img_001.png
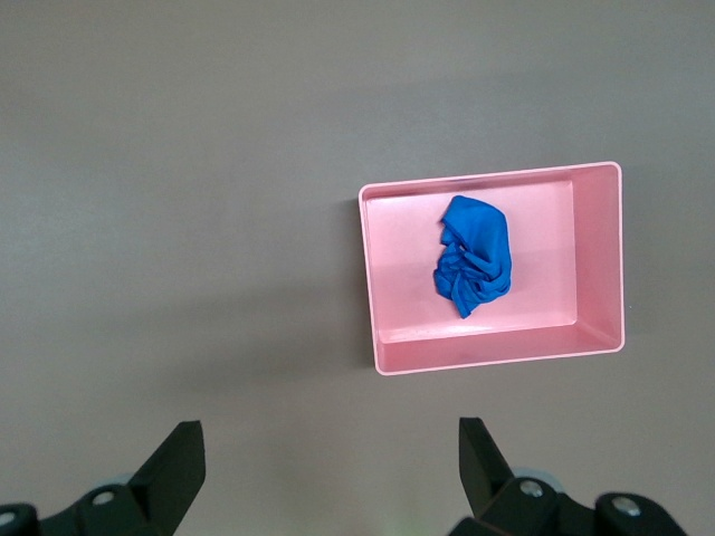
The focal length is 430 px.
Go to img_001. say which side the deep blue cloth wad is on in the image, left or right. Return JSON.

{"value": "right"}

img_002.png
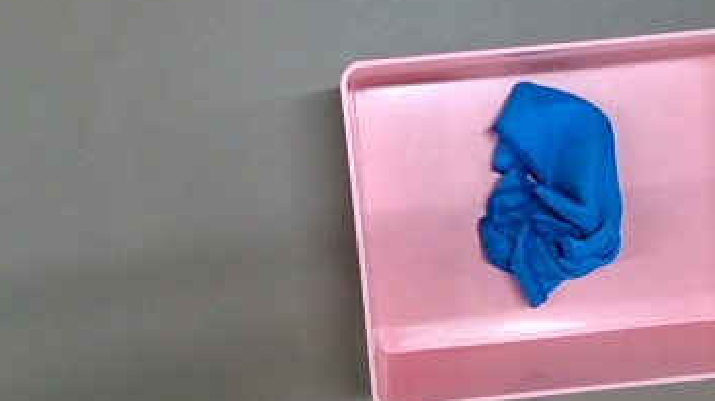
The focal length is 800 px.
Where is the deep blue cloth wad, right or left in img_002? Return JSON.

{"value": "right"}

